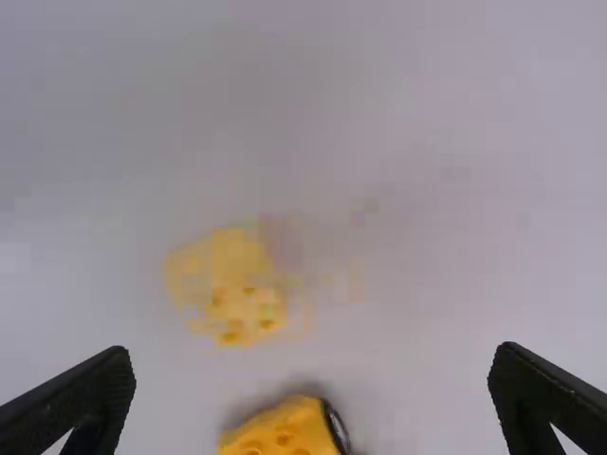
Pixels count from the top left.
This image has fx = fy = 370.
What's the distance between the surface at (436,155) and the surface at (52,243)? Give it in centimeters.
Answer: The distance is about 17.2 centimeters.
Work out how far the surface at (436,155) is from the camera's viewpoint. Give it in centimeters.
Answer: That's 16.6 centimeters.
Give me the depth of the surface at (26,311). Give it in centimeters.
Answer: Looks like 16.4 centimeters.
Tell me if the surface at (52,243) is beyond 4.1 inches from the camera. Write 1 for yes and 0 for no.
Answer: 1
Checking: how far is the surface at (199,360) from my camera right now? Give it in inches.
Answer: It's 7.0 inches away.
